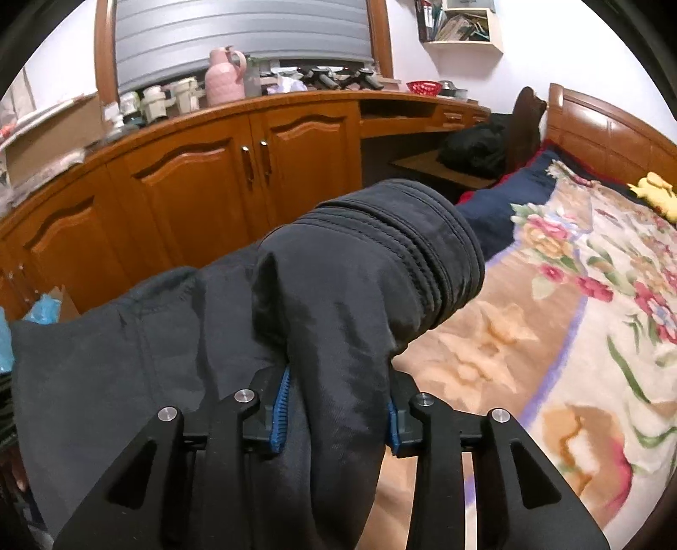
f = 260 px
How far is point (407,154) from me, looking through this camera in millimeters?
1084 millimeters
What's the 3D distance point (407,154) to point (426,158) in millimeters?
95 millimeters
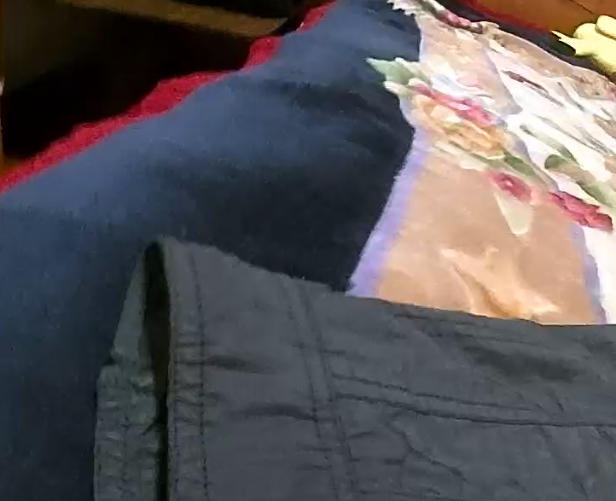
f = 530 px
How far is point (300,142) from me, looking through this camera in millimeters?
292 millimeters
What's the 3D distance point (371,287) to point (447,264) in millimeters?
55 millimeters
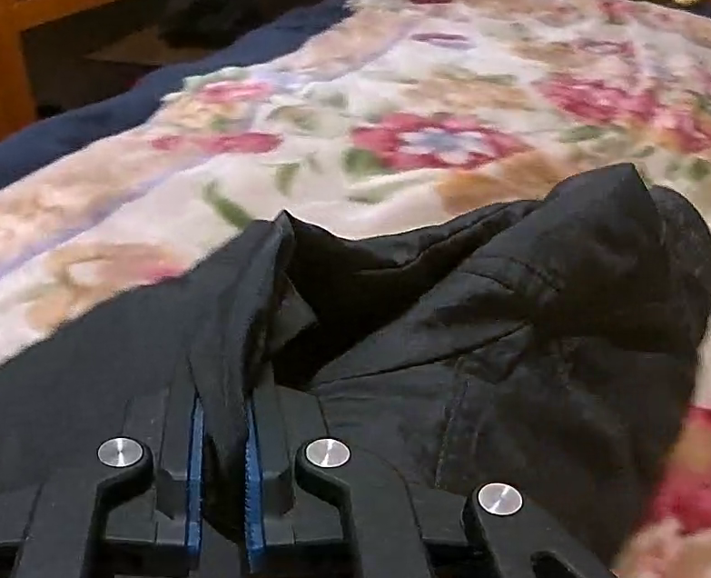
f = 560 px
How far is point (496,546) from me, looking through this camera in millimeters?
71 millimeters
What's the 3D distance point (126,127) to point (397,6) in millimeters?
867 millimeters
